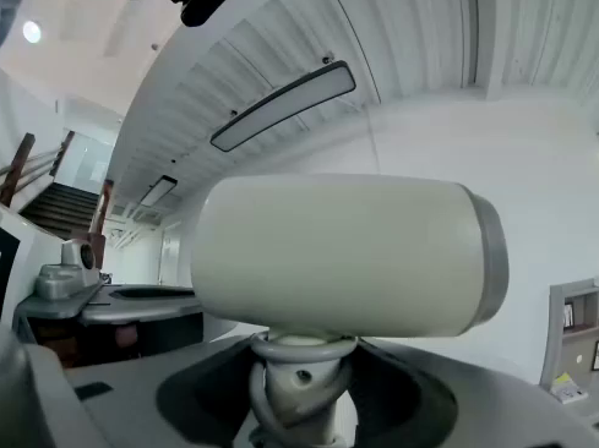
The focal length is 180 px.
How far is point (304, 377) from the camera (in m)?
0.069
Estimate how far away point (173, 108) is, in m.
1.153
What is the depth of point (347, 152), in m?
1.364
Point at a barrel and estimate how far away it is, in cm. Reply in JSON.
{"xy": [337, 255], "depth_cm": 5.7}
